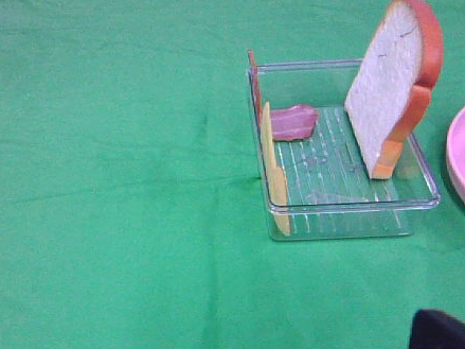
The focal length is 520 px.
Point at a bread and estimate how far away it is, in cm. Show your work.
Position in the image: (389, 92)
Edge pixels: (362, 157), (428, 6)
Span in the image = sqrt((428 - 362)**2 + (157 - 6)**2) = 165 px
True span ~ 13.7 cm
Depth = focal length * true span / span in the image = 520 * 13.7 / 165 = 43.2 cm
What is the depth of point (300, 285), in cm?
41.1
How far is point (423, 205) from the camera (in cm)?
40.1
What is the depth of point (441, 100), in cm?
55.3
